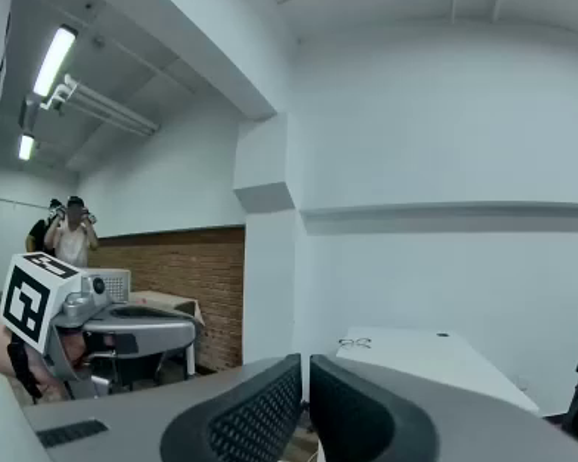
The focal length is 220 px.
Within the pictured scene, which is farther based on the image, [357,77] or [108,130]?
[108,130]

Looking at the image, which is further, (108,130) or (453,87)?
(108,130)

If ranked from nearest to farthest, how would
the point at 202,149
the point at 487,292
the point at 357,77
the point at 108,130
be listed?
the point at 487,292 < the point at 357,77 < the point at 202,149 < the point at 108,130

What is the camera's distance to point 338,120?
1.469 m

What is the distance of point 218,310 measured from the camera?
193.9 centimetres

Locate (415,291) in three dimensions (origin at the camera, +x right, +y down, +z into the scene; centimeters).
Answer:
(77.3, 36.7, 121.9)

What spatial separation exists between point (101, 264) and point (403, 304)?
4.678 meters

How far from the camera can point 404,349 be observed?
2.751 ft

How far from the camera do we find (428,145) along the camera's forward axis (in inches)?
46.17

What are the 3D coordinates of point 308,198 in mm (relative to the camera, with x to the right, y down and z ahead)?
(132, -218, 1485)

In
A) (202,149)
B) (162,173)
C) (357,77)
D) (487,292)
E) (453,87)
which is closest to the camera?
(487,292)

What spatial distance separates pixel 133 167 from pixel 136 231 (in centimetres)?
103.6

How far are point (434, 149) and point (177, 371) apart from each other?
289.7 cm

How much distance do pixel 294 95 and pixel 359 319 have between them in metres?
1.768

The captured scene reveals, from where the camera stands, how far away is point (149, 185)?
2567mm

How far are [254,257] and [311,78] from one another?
4.886 feet

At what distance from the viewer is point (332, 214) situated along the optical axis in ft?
5.051

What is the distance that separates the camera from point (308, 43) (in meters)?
1.716

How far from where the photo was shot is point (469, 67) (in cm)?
108.4

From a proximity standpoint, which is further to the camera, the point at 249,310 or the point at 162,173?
the point at 162,173

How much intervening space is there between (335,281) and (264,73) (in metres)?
1.501

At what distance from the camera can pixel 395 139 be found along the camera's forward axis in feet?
4.168

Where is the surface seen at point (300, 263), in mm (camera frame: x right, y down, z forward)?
(73, 216, 1468)
